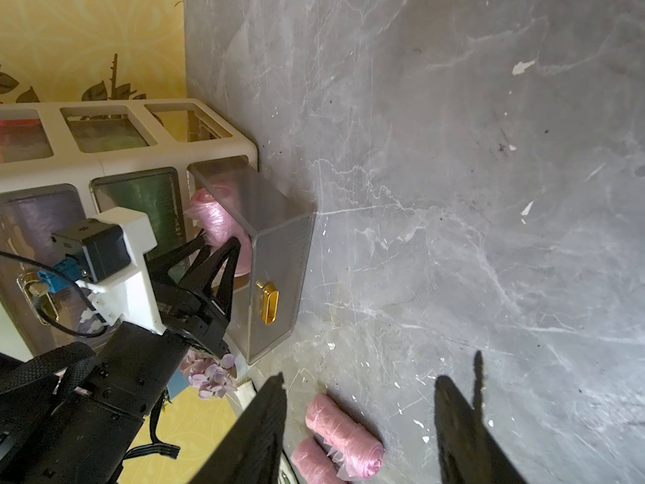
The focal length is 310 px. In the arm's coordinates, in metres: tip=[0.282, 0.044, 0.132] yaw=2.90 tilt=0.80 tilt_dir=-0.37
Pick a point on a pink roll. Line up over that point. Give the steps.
Pink roll: at (347, 437)
Where the gripper would land: (512, 252)
Gap right in the picture ≈ -0.116 m
Gap up in the picture ≈ -0.242 m
Picture right, in the arm's axes = (cos(yaw), sin(yaw)) = (cos(2.90), sin(2.90)) = (-0.971, 0.239)
Picture up, in the arm's axes = (-sin(yaw), cos(yaw)) = (-0.239, -0.971)
Move = gap right * picture right + gap up * picture up = -0.116 * (-0.971, 0.239) + (-0.242) * (-0.239, -0.971) = (0.170, 0.207) m
New position = tip + move = (0.282, 0.044) + (0.170, 0.207) = (0.452, 0.251) m
Length of the move = sqrt(0.170^2 + 0.207^2) = 0.268 m
Lined up already (within 0.02 m)? 0.268 >= 0.02, so no
